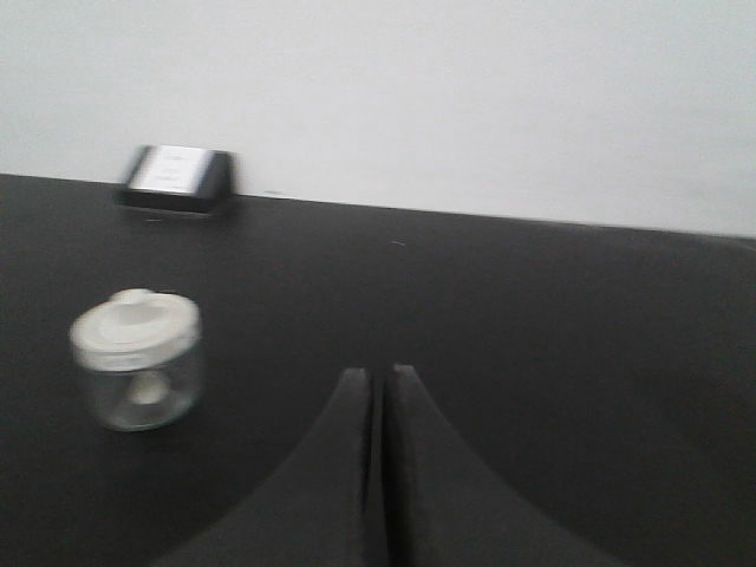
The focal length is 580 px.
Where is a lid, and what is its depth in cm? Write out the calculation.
Location: (143, 327)
Endpoints: (134, 289), (134, 369)
Span in pixels = 369 - 289 = 80 px
Actual span ≈ 6.0 cm
Depth = focal length * actual span / span in pixels = 580 * 6.0 / 80 = 43.5 cm
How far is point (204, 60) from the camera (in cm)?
82.8
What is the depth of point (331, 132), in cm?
83.6
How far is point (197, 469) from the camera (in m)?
0.41
